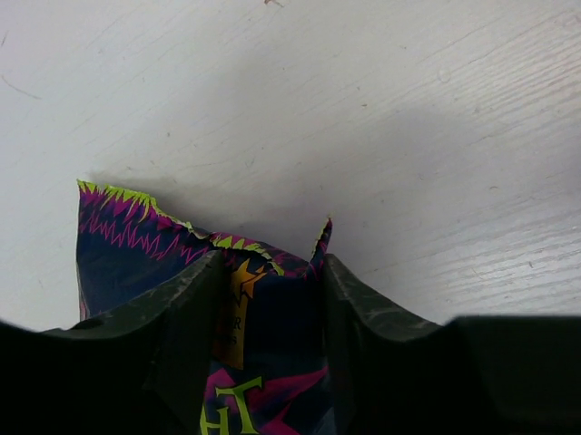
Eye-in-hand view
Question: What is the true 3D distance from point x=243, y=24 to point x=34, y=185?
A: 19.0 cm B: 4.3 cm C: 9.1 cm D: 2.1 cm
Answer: A: 19.0 cm

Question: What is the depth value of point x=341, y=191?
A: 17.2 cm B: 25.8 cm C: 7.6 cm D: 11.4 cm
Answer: A: 17.2 cm

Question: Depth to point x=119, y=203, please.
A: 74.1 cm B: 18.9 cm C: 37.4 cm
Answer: B: 18.9 cm

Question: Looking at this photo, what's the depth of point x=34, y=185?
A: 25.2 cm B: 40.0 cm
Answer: A: 25.2 cm

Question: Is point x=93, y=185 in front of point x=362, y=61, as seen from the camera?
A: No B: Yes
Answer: A: No

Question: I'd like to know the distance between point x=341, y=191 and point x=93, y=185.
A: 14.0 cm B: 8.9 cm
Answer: A: 14.0 cm

